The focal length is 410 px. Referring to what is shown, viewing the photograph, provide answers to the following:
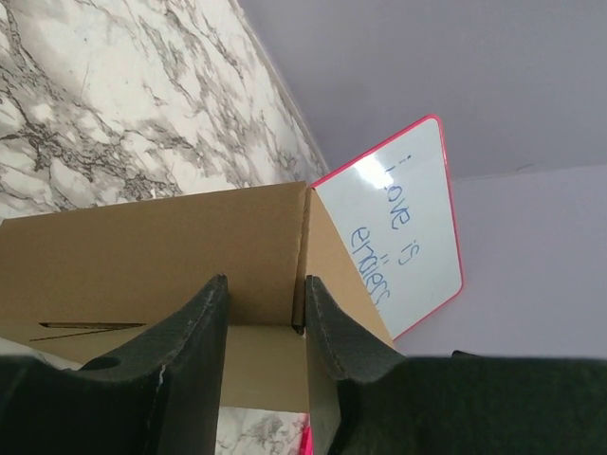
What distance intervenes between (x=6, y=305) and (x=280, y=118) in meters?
0.493

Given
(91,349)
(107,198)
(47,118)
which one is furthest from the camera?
(107,198)

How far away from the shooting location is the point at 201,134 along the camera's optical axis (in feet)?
1.349

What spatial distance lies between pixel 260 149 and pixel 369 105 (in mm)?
293

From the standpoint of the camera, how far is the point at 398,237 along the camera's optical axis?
72.2 cm

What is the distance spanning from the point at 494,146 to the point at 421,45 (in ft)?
1.058

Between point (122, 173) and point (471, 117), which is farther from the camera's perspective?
point (471, 117)

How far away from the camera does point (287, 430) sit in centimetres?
58.3

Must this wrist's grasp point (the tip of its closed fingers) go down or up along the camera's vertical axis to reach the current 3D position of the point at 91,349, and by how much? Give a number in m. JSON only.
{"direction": "down", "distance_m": 0.042}

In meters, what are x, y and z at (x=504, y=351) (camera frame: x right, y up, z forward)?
(0.392, -0.242, 0.816)

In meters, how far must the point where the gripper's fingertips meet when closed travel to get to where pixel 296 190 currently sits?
0.042

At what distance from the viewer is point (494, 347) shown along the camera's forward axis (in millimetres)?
825

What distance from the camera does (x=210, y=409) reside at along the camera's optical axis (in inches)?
3.81

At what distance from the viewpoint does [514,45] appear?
61.4cm

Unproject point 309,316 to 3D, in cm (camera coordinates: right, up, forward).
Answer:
(0.2, -2.4, 11.0)

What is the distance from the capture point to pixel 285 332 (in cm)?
14.4

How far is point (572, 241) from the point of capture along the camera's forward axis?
0.852 metres

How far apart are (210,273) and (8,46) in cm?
19.0

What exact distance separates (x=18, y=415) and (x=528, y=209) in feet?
3.323

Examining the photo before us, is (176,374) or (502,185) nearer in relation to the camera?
(176,374)

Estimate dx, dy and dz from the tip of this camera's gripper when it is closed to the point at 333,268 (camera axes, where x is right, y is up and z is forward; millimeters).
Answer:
(27, 2, 33)

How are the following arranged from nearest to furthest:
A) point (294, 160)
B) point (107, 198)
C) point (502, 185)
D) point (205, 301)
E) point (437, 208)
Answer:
point (205, 301) → point (107, 198) → point (294, 160) → point (437, 208) → point (502, 185)

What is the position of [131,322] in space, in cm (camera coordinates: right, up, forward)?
(-6.9, -3.8, 16.0)

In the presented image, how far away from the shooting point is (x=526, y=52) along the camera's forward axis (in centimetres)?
62.6

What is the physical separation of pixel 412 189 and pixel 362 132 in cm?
19.1

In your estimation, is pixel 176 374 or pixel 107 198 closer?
pixel 176 374

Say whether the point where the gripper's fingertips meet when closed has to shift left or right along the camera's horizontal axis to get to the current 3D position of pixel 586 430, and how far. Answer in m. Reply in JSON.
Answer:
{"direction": "right", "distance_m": 0.036}
